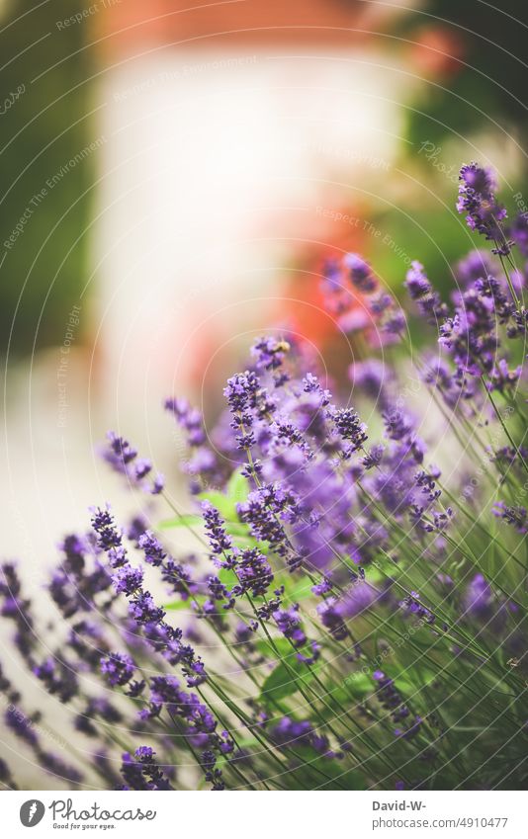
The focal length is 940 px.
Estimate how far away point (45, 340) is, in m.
0.721
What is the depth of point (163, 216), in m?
0.764
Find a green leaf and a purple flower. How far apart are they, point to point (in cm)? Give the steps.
Green leaf: at (285, 680), depth: about 52.3 cm
Purple flower: at (482, 205), depth: about 49.0 cm
Gap in the image plane: about 27.5 cm
Depth gap = 52.3 - 49.0 = 3.3 cm
Total distance = sqrt(gap in the image plane^2 + depth gap^2) = sqrt(27.5^2 + 3.3^2) = 27.7 cm
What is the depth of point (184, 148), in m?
0.749
